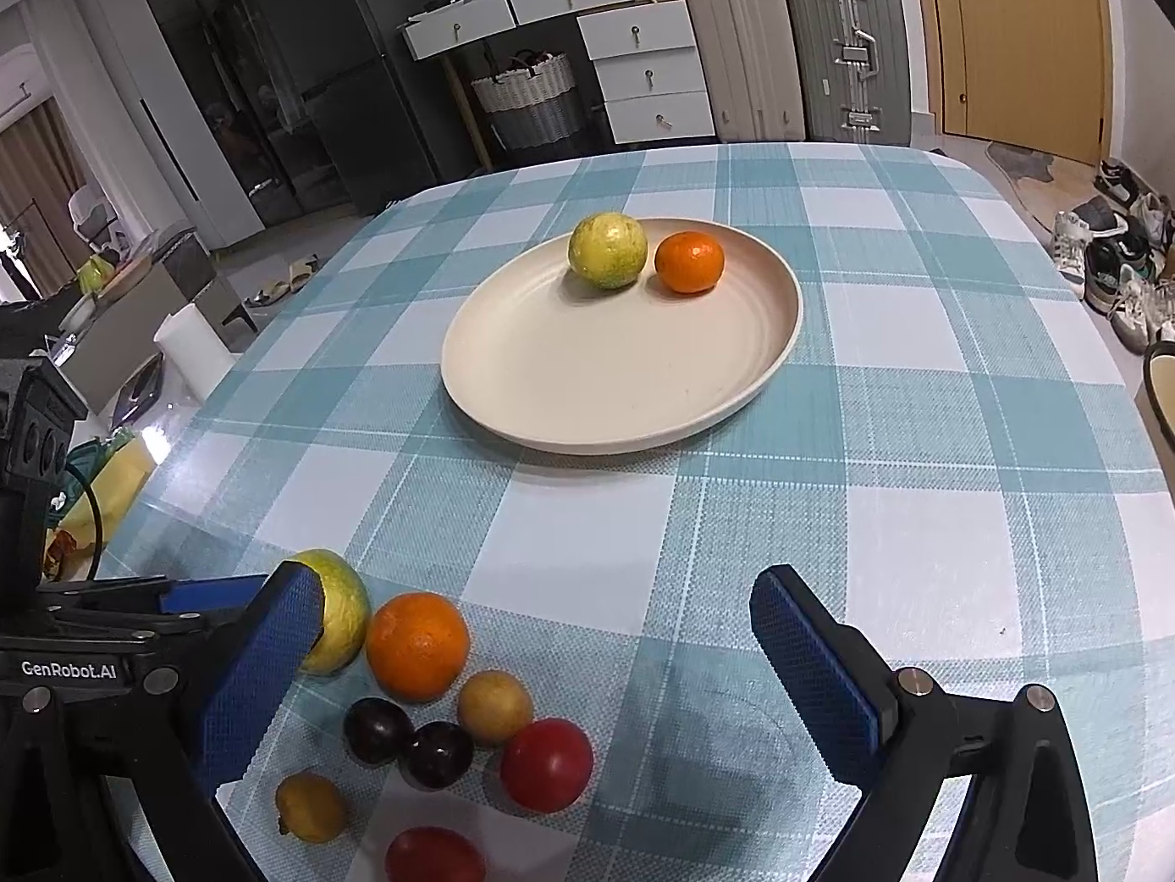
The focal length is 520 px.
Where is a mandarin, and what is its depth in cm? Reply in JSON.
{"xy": [689, 262], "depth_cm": 26.7}
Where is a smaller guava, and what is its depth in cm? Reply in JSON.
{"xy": [607, 251], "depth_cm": 28.0}
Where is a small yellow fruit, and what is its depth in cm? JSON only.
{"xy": [311, 807], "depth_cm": 13.4}
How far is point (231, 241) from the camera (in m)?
2.607
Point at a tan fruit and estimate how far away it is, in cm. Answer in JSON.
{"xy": [494, 706], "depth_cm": 14.9}
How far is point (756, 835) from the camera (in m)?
0.112
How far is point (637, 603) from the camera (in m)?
0.181
